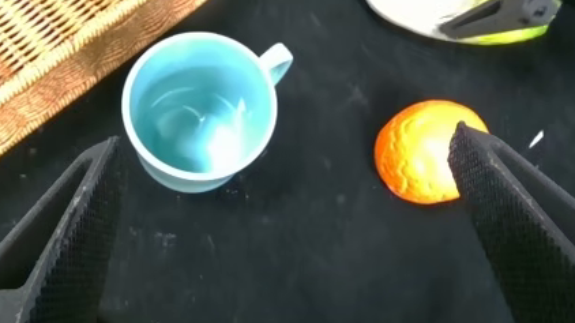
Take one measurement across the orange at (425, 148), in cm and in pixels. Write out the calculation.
True size ≈ 7.0 cm
Edges: (404, 197), (446, 101)
Size in pixels = √((446 - 404)² + (197 - 101)²) = 105 px
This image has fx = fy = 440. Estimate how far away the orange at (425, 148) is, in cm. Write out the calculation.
Distance from the camera = focal length · true size / size in pixels = 440 · 7.0 / 105 = 29.3 cm
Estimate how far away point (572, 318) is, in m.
0.076
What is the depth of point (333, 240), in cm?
32.1
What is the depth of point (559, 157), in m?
0.378
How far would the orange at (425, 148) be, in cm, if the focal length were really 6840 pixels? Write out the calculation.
Distance from the camera = focal length · true size / size in pixels = 6840 · 7.0 / 105 = 456.0 cm
